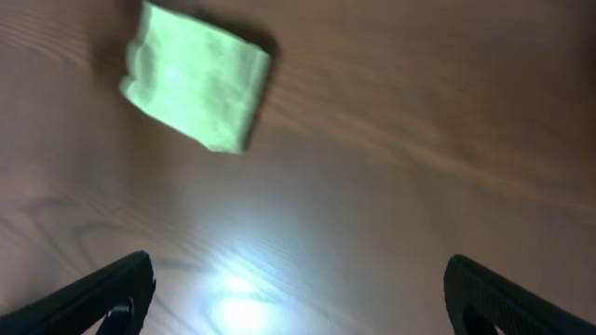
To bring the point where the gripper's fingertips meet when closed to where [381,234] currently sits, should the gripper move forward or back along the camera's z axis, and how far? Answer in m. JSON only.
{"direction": "forward", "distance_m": 0.208}

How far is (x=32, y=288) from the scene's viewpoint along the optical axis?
411 mm

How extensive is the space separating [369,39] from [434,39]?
6.6 centimetres

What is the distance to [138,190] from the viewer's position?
1.259ft

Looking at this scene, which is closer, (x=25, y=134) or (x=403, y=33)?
(x=403, y=33)

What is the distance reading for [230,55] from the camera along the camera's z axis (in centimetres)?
31.3

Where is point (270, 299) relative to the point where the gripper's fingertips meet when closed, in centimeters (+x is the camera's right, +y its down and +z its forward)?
(-2.6, 10.8, 22.9)

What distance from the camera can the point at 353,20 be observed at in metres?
0.336

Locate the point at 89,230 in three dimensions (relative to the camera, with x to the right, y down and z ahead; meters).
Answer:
(-0.272, 0.085, 0.397)

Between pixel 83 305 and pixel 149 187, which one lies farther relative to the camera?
pixel 149 187

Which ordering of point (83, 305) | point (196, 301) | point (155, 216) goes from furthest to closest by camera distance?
point (155, 216)
point (196, 301)
point (83, 305)

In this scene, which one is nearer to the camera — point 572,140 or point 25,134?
point 572,140

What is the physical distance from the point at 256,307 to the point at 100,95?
0.354 meters

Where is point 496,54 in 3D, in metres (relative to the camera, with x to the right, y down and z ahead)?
(0.198, -0.110, 0.294)

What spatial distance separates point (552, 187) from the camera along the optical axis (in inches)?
10.60

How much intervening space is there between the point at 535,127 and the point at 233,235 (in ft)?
1.058

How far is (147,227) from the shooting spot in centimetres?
37.4

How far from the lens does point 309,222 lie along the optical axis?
0.322 meters

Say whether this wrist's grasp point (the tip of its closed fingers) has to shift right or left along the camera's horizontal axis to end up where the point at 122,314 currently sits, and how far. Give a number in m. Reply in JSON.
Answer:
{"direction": "left", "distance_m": 0.048}

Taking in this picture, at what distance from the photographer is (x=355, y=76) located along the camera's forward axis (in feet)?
1.074

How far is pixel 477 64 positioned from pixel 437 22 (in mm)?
60

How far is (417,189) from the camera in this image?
29.8 centimetres

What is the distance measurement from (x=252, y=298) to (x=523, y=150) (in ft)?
1.011

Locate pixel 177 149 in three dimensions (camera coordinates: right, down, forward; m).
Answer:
(-0.147, -0.021, 0.376)

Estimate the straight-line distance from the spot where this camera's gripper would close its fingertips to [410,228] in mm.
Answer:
232

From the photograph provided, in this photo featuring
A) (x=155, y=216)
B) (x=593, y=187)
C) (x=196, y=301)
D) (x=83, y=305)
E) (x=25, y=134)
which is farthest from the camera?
(x=25, y=134)

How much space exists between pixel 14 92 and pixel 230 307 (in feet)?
1.546
